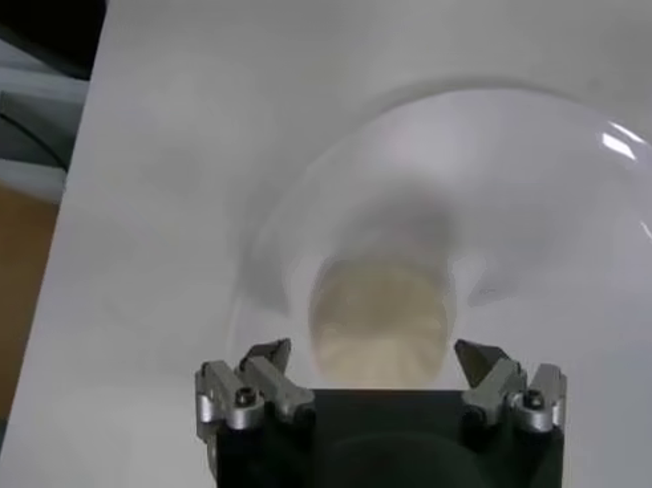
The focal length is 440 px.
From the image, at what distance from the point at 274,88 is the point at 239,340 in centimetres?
16.2

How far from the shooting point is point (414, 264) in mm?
267

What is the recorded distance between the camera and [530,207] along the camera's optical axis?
0.871ft

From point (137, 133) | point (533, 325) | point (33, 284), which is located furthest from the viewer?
point (33, 284)

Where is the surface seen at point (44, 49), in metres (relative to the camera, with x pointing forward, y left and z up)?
(0.730, 0.453, 0.314)

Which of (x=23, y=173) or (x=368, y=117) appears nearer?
(x=368, y=117)

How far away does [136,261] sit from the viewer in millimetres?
278

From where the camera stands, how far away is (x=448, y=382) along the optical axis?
26.0 centimetres

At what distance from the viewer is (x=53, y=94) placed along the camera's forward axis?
80.9 centimetres

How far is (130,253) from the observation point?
0.28 meters

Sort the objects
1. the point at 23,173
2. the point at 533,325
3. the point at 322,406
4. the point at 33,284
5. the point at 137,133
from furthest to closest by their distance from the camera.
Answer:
the point at 33,284, the point at 23,173, the point at 137,133, the point at 533,325, the point at 322,406

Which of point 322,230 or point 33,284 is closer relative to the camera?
point 322,230

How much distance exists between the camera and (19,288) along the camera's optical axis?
1.05 m

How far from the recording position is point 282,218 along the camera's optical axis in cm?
26.1

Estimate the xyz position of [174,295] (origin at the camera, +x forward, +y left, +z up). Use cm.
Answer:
(27.5, 9.3, -3.2)

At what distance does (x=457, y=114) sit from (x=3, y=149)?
884 millimetres

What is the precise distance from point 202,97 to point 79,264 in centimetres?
13.1

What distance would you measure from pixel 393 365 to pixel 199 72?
224mm

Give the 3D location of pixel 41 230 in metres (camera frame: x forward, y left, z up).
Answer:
(1.057, 0.663, 0.033)

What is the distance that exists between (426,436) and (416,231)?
0.15 meters

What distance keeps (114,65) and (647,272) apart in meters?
0.37

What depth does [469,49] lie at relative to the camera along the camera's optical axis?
28.5cm

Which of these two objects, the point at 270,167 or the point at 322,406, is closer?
the point at 322,406
